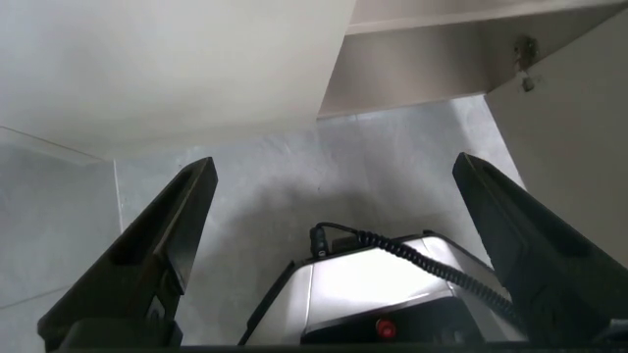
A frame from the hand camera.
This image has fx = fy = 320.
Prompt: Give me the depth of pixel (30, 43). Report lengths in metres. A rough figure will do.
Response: 0.23 metres

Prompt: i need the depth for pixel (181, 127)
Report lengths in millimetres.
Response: 489 millimetres

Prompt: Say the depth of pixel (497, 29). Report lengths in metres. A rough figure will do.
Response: 0.63 metres

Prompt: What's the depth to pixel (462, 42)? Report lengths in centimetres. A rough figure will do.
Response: 67 centimetres

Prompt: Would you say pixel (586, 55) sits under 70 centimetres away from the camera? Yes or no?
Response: yes

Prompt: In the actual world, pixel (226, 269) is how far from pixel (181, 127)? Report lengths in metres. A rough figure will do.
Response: 0.33 metres

